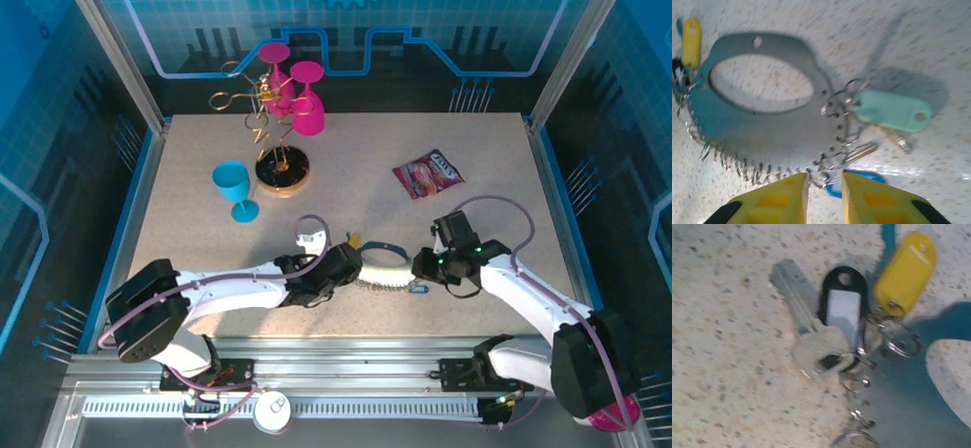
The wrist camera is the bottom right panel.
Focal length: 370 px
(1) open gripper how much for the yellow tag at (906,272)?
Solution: 2.2 centimetres
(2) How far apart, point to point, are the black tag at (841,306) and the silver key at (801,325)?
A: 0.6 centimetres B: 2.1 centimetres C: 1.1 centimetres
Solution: B
